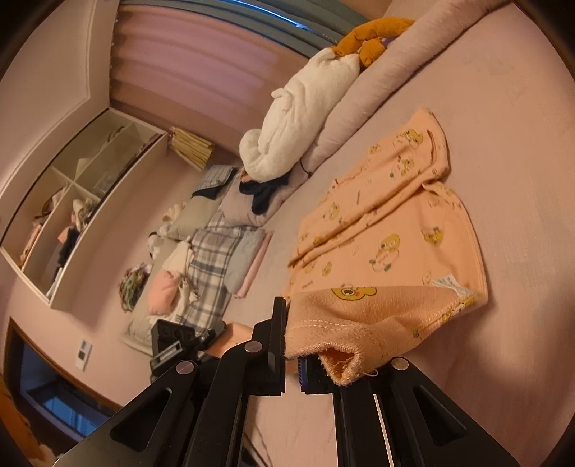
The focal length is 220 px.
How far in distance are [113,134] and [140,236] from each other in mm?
980

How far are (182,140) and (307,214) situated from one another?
1.485 metres

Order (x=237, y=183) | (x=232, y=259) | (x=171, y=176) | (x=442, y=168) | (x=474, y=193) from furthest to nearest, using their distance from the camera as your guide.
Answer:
(x=171, y=176), (x=237, y=183), (x=232, y=259), (x=442, y=168), (x=474, y=193)

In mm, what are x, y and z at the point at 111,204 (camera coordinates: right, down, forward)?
(-1228, -302, 1167)

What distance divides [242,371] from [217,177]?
1577mm

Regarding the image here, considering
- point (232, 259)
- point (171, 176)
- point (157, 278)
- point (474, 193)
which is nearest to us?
point (474, 193)

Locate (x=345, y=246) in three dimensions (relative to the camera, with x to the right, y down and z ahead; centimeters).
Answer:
(8.4, -0.3, 31.7)

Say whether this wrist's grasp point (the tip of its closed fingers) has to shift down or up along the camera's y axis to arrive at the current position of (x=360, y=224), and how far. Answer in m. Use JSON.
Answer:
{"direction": "up", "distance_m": 0.070}

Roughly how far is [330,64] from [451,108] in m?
0.465

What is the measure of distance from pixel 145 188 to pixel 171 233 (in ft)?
1.760

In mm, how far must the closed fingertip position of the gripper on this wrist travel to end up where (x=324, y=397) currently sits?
140

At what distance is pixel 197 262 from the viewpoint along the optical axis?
1012mm

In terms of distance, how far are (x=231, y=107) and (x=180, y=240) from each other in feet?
3.299

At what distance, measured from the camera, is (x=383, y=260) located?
22.7 cm

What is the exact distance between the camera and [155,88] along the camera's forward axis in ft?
3.860

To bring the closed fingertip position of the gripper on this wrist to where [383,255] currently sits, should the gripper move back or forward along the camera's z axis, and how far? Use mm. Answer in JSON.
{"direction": "forward", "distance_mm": 101}

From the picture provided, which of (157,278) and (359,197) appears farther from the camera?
(157,278)

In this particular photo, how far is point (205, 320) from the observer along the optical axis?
2.864 feet

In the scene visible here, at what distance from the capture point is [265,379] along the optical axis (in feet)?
0.217

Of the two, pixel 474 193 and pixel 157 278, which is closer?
pixel 474 193

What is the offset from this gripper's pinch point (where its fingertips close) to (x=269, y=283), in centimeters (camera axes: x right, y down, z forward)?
(-4.7, 5.5, 44.1)

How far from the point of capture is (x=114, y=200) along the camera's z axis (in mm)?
1190

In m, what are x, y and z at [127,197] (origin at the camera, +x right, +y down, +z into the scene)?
(-1.219, -0.386, 1.331)

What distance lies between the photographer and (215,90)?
1.196 metres

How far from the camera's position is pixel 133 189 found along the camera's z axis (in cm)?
138.5

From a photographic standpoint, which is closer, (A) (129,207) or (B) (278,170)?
(B) (278,170)

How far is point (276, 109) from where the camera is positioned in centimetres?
56.5
